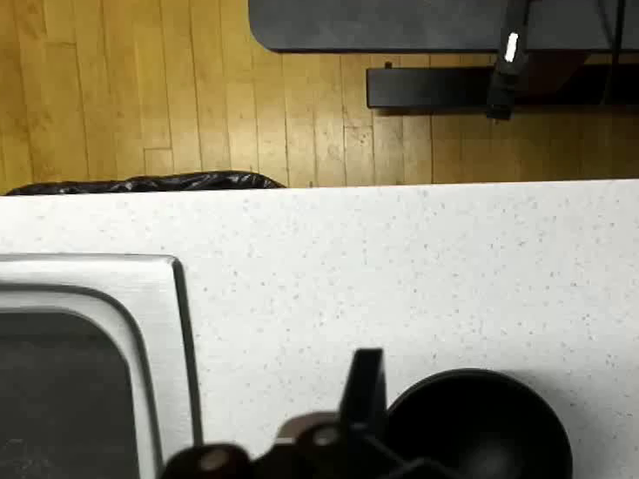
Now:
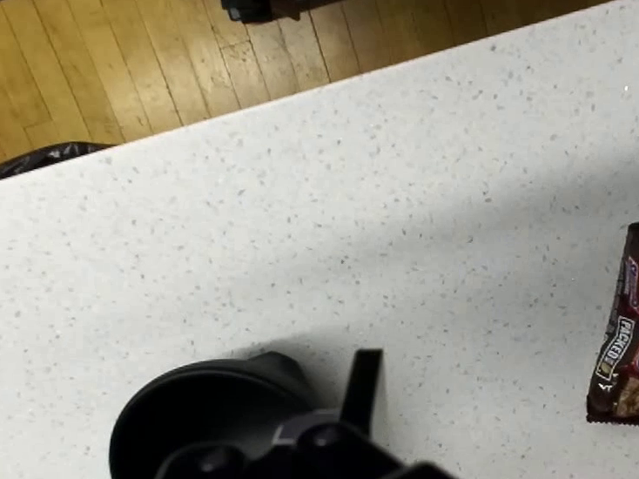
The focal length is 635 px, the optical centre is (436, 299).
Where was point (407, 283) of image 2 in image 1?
[630, 348]
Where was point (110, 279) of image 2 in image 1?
[387, 286]
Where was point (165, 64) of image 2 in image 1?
[291, 128]
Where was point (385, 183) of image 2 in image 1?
[638, 264]
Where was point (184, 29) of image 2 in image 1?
[318, 103]
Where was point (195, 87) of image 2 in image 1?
[311, 153]
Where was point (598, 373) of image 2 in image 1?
out of view
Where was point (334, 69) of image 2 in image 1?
[440, 169]
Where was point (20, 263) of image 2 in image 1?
[317, 256]
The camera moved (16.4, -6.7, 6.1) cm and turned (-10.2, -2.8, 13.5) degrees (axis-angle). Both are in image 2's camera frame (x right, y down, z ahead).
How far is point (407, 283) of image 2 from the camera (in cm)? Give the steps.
Match in image 1: (630, 348)
Lens distortion: small
With the camera's turn undone = (630, 348) rotated by (10.2, 2.8, -13.5) degrees = (659, 184)
Disparity in x = 659 - 407 = 252 px
Pixels from centre = 659 - 436 = 223 px
Depth = (focal length * move right - pixels from centre * move ahead) / disparity = (635 * 16.4 - 223 * 6.1) / 252 = (10414 - 1360.3) / 252 = 9053.7 / 252 = 35.9 cm
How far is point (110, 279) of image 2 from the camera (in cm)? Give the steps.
Match in image 1: (387, 286)
Lens distortion: small
With the camera's turn undone = (387, 286) rotated by (10.2, 2.8, -13.5) degrees = (402, 181)
Disparity in x = 402 - 110 = 292 px
Pixels from centre = 402 - 436 = -34 px
Depth = (focal length * move right - pixels from centre * move ahead) / disparity = (635 * 16.4 - (-34) * 6.1) / 292 = (10414 - (-207.4)) / 292 = 10621.4 / 292 = 36.4 cm
